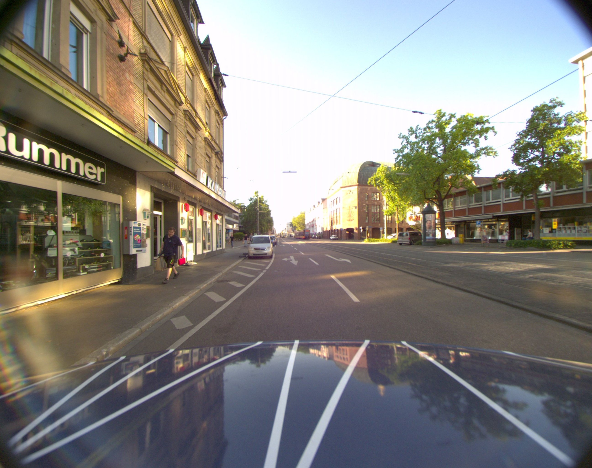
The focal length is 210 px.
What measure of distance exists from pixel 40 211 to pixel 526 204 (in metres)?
37.7

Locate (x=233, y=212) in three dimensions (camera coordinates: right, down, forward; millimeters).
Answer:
(-5441, -2048, 17754)

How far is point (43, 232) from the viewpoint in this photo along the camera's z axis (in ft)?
17.3

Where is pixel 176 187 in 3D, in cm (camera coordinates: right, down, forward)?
(-497, -201, 857)

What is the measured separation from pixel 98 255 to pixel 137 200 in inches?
84.7

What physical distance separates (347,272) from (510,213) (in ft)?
96.1

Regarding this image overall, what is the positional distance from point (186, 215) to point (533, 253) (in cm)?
2546

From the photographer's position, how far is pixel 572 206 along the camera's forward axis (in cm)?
2006

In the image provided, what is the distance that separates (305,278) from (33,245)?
727cm

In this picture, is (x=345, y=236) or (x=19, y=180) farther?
(x=345, y=236)

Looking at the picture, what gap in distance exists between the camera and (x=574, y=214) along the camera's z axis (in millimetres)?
21270

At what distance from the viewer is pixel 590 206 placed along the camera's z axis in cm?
1897

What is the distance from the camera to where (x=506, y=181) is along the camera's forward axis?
2234 cm

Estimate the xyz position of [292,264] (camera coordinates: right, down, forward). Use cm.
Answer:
(-30, 159, 1180)

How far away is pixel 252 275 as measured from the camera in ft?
29.3

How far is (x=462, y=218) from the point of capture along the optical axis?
3168cm

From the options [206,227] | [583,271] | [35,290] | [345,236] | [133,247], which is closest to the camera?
[35,290]

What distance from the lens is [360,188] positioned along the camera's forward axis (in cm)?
6089

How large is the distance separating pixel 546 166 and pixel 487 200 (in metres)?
9.63

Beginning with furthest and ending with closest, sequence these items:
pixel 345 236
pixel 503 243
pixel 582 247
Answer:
pixel 345 236 > pixel 503 243 > pixel 582 247

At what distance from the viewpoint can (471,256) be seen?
1471cm

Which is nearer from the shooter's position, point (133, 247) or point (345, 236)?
point (133, 247)
